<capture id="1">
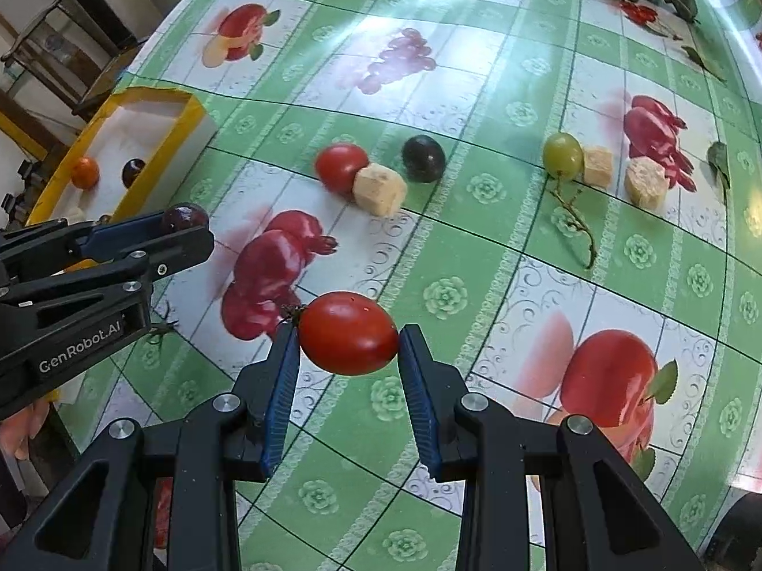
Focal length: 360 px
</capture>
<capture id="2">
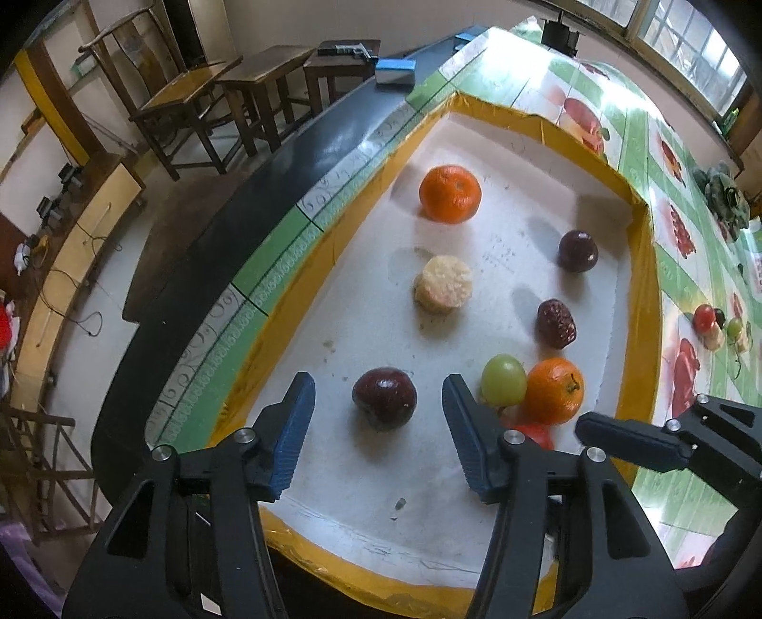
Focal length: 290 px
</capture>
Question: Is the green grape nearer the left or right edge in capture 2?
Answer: right

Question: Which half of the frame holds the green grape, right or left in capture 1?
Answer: right

